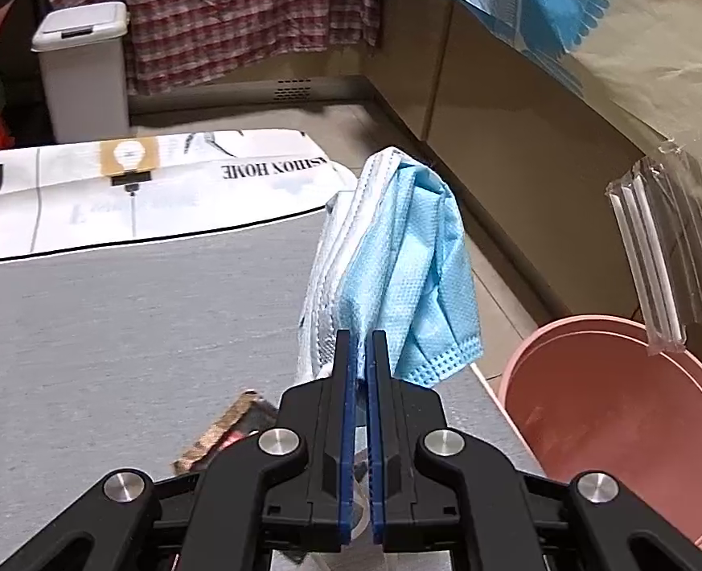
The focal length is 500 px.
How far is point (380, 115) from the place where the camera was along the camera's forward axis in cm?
128.8

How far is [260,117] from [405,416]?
4.083 ft

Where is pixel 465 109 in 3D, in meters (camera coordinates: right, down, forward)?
(0.211, -0.320, 0.854)

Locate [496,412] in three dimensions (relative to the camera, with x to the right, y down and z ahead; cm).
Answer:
(9.3, 8.4, 30.4)

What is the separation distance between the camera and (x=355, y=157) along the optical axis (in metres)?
1.141

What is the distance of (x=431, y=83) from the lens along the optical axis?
946 mm

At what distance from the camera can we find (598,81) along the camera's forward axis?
467 mm

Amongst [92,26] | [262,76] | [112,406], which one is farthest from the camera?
[262,76]

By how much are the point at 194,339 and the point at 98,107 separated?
77.9cm

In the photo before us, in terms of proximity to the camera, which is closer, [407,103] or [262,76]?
[407,103]

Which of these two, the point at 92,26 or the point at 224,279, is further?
the point at 92,26

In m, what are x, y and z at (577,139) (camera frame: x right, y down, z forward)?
(0.312, -0.193, 0.606)

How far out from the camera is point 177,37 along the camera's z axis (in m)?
0.992

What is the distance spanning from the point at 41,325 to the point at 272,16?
3.256 feet

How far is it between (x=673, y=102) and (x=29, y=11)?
1.193 meters

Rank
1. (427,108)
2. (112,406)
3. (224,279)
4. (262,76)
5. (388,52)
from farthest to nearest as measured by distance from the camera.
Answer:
1. (262,76)
2. (388,52)
3. (427,108)
4. (224,279)
5. (112,406)

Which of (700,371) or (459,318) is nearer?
(459,318)

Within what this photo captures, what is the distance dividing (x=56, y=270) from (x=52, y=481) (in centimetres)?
18.5

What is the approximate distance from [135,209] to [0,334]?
17.3 centimetres

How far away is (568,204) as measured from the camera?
65.8cm

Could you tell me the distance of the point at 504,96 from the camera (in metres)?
0.739

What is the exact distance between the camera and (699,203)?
39.1 cm

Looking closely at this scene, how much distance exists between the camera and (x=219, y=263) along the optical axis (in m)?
0.386
